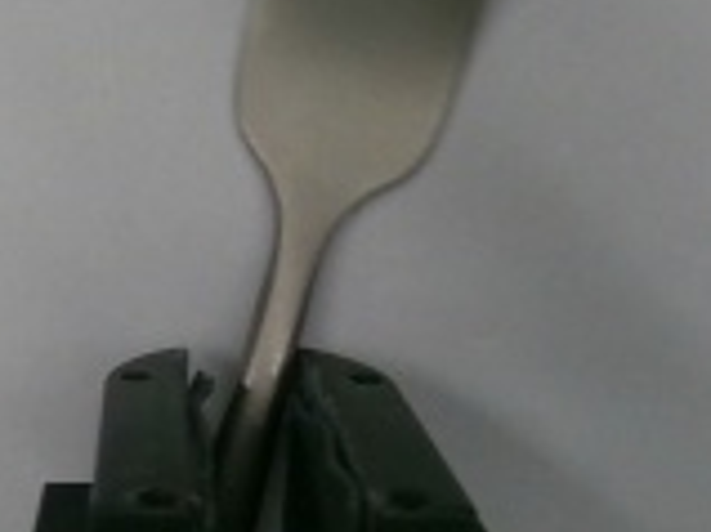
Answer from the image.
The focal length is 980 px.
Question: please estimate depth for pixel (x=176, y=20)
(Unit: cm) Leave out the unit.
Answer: 10.7

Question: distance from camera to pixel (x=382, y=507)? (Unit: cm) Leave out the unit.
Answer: 6.9

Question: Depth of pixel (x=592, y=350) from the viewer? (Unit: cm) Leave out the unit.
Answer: 11.3

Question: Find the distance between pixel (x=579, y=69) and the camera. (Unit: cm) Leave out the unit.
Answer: 11.4

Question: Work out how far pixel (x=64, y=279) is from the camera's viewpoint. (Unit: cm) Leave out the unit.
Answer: 10.4

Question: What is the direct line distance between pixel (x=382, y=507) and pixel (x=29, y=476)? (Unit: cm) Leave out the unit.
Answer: 5.1

